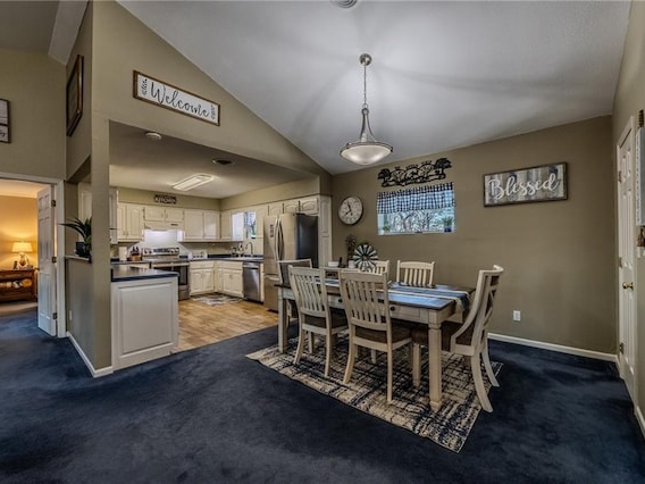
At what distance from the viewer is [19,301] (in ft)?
20.4

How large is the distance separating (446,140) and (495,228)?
4.23 ft

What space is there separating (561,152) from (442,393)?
2850 mm

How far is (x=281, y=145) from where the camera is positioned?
4400mm

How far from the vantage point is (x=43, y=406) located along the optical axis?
2317 millimetres

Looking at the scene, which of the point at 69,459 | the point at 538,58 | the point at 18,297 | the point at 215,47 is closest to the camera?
the point at 69,459

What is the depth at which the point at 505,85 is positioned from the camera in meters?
2.81

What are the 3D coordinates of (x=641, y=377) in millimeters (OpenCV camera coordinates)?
(2109, 897, 1882)

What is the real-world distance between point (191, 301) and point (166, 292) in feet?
10.2

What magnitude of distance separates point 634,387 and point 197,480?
9.84ft

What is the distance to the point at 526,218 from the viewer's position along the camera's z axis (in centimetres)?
334

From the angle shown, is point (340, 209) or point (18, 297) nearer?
point (340, 209)

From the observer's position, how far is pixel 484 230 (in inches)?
143

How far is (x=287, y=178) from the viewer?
532cm

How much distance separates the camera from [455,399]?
2252 millimetres

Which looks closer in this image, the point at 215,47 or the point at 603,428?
the point at 603,428

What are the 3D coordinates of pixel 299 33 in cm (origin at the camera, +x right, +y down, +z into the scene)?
(-21, -197, 277)

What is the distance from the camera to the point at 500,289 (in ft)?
11.6

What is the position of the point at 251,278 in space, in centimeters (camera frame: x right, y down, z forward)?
(-143, 75, 597)

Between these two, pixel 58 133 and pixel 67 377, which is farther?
pixel 58 133

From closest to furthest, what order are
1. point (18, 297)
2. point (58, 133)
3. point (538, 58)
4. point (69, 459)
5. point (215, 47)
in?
point (69, 459) < point (538, 58) < point (215, 47) < point (58, 133) < point (18, 297)

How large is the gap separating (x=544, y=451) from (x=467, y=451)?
457 millimetres

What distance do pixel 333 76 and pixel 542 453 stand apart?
358 cm
